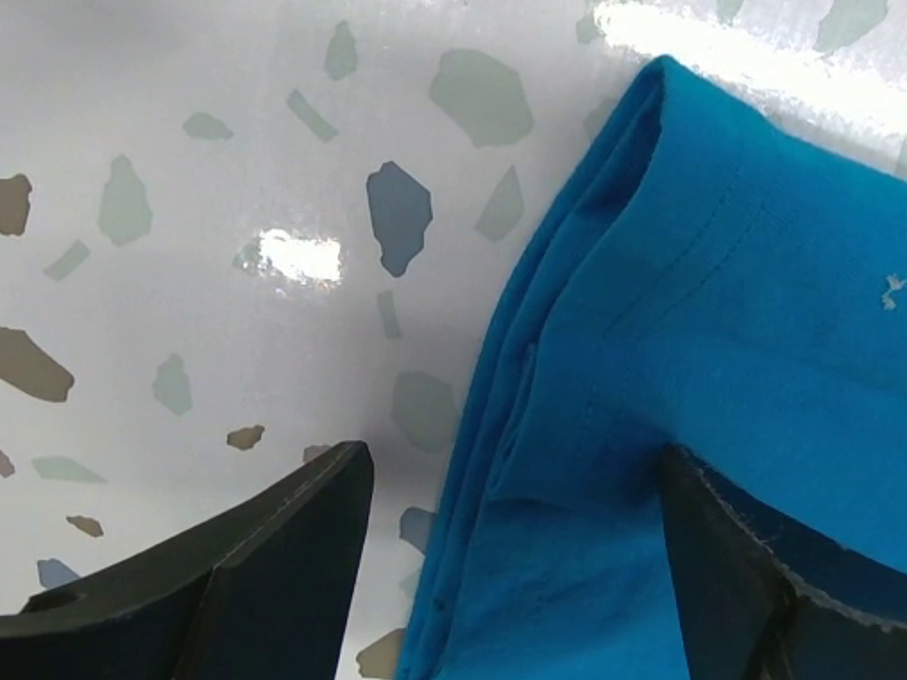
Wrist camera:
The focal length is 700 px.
[request] How far forward of the tool tip is the blue cloth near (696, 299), along the tool axis?
[reply] 1.6 cm.
[request] need to line the fingers up with the blue cloth, which way, left or right?
[reply] Right.
